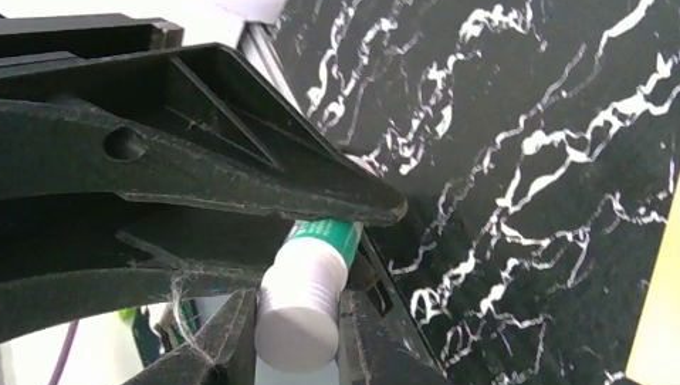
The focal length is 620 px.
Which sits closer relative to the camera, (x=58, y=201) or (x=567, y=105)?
(x=58, y=201)

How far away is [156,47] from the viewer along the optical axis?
7.49 inches

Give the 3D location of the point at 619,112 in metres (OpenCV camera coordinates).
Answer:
(0.168, -0.047, 0.375)

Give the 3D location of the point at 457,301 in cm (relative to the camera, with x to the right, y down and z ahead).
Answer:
(9.3, 8.7, 48.5)

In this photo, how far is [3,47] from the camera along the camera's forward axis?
0.484 ft

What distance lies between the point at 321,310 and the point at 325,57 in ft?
1.738

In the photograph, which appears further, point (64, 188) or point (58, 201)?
point (58, 201)

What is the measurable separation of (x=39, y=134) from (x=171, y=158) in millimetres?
30

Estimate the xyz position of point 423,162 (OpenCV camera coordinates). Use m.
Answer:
(0.069, -0.024, 0.517)

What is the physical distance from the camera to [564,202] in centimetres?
40.6

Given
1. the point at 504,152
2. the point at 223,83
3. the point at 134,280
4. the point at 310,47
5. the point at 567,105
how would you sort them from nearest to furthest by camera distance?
1. the point at 134,280
2. the point at 223,83
3. the point at 567,105
4. the point at 504,152
5. the point at 310,47

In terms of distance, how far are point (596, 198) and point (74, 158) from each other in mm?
333

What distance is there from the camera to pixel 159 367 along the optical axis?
0.093m

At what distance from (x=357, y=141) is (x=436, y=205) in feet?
0.403

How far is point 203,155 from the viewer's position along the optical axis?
0.498ft

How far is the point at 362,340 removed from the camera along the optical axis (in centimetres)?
10.7

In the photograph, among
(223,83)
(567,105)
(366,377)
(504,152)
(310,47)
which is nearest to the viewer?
(366,377)

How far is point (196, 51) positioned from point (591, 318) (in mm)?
312

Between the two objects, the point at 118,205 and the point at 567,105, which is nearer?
the point at 118,205

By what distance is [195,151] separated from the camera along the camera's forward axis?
0.495 feet

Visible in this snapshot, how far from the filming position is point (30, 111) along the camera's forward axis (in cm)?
12.9

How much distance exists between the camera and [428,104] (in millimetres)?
513

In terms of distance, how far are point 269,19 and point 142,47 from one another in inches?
22.52
